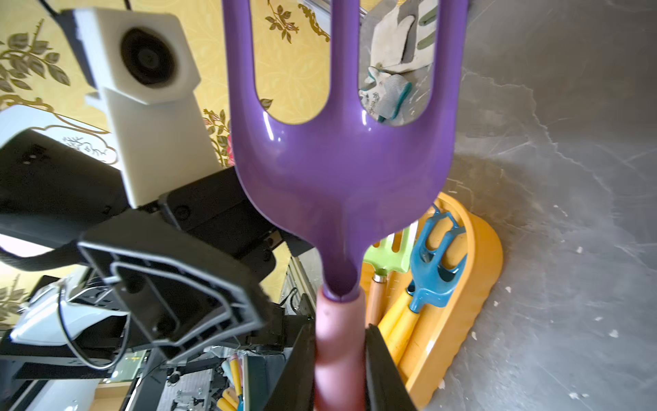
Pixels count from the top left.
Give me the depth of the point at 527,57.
The depth is 9.5 in.
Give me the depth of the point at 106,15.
The depth is 3.5 in.
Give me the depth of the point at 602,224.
The depth is 6.6 in.
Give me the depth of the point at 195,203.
The depth is 4.9 in.
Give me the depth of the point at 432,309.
The depth is 10.8 in.
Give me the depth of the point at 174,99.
The depth is 4.5 in.
